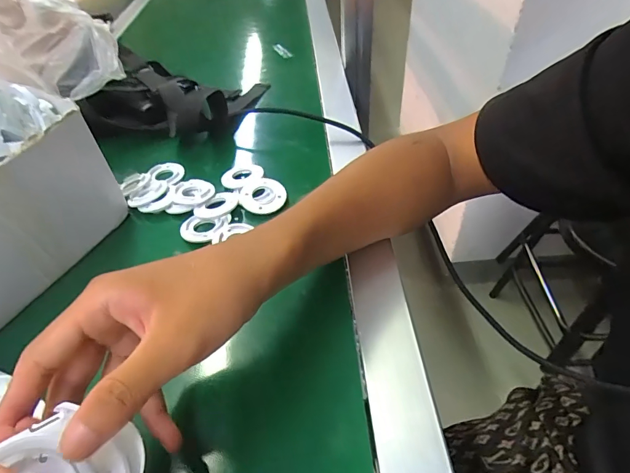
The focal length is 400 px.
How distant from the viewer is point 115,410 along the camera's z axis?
6.04 inches

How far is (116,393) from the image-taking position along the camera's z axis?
15.4 centimetres

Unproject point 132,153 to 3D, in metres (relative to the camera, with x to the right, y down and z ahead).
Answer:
(-0.243, -0.111, 0.506)

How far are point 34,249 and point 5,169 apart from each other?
0.072m

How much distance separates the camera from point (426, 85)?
1382 millimetres

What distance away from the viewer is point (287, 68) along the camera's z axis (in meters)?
0.614

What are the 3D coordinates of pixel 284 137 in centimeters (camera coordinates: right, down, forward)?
(-3.8, -12.0, 47.5)

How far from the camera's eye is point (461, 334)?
4.254ft

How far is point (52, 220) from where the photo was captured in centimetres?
31.0

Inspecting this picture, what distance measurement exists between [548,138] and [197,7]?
0.868m

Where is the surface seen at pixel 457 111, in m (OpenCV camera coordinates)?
(0.487, -0.433, 1.416)

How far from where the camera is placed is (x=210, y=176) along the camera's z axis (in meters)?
0.543

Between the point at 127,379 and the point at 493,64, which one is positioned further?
the point at 493,64

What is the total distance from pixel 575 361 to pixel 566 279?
0.286m

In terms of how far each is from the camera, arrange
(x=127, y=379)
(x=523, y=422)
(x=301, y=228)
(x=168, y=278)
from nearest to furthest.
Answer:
1. (x=127, y=379)
2. (x=168, y=278)
3. (x=301, y=228)
4. (x=523, y=422)

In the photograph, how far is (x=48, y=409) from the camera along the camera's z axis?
0.179 meters

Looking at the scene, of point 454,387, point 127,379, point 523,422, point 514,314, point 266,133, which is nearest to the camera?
point 127,379

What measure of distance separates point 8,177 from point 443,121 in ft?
4.514

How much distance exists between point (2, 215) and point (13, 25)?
0.272m

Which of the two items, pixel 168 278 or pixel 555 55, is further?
pixel 555 55

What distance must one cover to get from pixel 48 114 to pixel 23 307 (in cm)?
16.3

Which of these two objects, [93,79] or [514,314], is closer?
[93,79]

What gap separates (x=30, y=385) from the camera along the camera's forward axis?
0.167 meters
